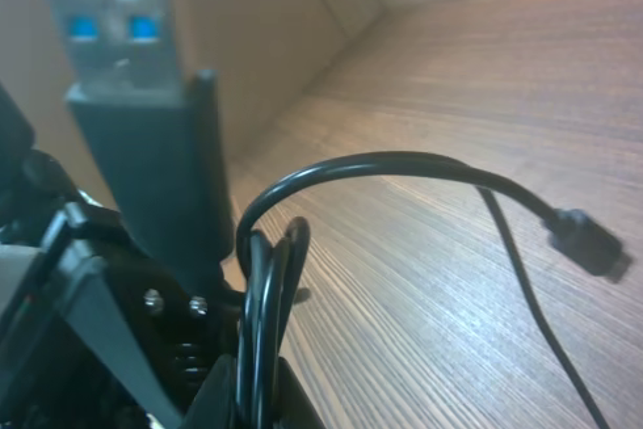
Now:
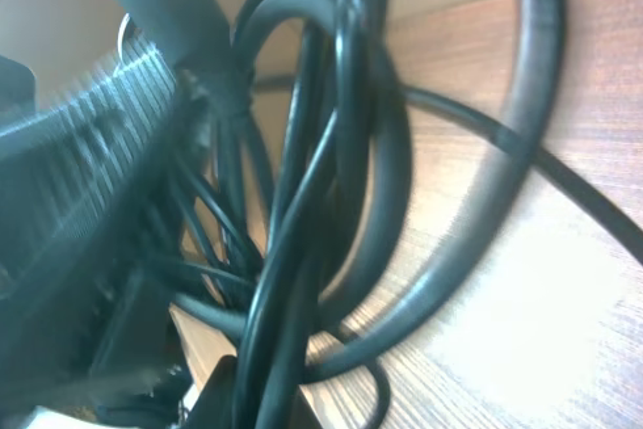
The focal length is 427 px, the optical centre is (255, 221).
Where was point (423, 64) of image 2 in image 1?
[432, 48]
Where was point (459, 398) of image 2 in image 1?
[399, 336]
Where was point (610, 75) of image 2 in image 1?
[595, 76]
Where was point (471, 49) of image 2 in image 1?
[479, 39]
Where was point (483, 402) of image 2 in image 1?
[418, 340]
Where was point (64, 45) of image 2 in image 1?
out of view
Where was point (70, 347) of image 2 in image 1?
moved
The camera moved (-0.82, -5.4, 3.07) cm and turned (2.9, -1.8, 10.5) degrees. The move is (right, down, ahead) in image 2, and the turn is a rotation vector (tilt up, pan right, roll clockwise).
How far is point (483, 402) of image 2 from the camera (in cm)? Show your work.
Same point in image 1: (418, 340)
Lens distortion: small
With the camera's turn undone = (418, 340) rotated by (-2.9, 1.8, -10.5) degrees = (457, 331)
Shift in y = 331 - 402 = -71 px
Pixels from centre = 331 - 221 = 110 px
Depth = (focal length * move down - pixels from centre * move ahead) / shift = (427 * (-5.4) - 110 * 3.07) / (-71) = (-2305.8 - 337.7) / (-71) = -2643.5 / (-71) = 37.2 cm
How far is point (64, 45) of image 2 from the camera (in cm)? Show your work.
Same point in image 1: out of view, so can't triangulate
Estimated depth ~ 81.2 cm
